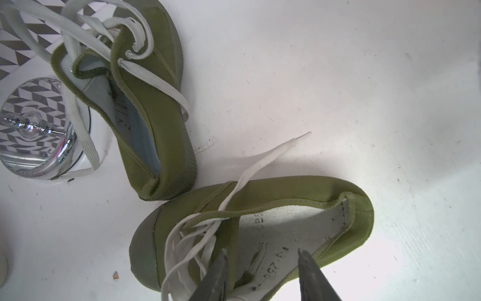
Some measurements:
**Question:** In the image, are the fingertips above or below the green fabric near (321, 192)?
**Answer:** Below.

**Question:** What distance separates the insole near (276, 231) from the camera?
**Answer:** Approximately 195 mm.

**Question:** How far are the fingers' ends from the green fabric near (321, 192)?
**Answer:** Approximately 95 mm.

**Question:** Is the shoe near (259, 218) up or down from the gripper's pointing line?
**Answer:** Down.

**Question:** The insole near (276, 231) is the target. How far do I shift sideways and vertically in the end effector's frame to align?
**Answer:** Right 32 mm and down 73 mm.

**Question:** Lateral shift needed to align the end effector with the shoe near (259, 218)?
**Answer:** Right 13 mm.

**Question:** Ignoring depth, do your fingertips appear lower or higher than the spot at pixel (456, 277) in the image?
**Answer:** Higher.

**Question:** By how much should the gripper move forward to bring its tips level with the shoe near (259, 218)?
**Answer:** Approximately 85 mm.

